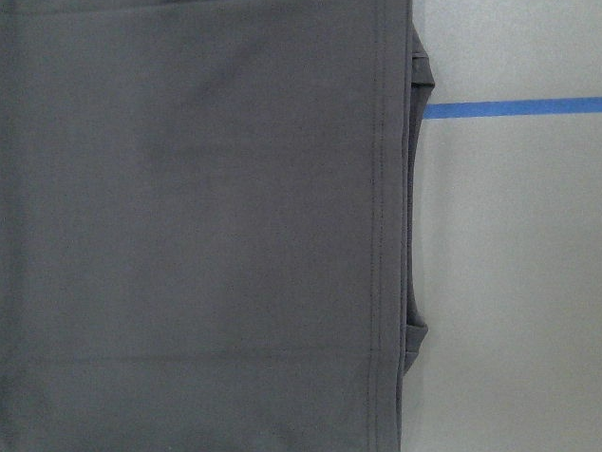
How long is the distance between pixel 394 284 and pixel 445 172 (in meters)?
0.086

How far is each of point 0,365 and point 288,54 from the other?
346 millimetres

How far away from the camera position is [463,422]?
0.305m

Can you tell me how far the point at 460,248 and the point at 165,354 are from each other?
23.3cm

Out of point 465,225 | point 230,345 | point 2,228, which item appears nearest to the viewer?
point 465,225

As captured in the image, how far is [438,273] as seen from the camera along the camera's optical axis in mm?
305

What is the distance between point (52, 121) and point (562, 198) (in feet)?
1.260

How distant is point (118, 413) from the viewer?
1.147 ft

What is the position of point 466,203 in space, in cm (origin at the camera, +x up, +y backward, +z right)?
(1.5, -30.1, 11.4)

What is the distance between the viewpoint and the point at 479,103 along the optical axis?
297 millimetres

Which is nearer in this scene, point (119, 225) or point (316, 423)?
point (316, 423)

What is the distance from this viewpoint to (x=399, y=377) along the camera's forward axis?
310mm

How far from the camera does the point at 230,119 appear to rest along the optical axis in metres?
0.327

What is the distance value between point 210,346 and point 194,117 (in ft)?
0.571

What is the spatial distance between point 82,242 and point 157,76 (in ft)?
0.473

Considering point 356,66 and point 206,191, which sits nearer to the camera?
point 356,66

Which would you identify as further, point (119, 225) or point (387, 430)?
point (119, 225)

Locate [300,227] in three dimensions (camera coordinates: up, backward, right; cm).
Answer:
(-0.1, -32.0, 0.0)

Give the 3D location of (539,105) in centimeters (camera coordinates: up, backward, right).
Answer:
(8.0, -29.0, 15.9)

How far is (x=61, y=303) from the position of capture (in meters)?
0.356

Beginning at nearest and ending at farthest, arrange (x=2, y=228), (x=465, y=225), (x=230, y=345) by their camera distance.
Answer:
1. (x=465, y=225)
2. (x=230, y=345)
3. (x=2, y=228)

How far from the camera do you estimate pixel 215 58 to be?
32.8cm

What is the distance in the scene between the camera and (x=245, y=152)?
1.069 ft
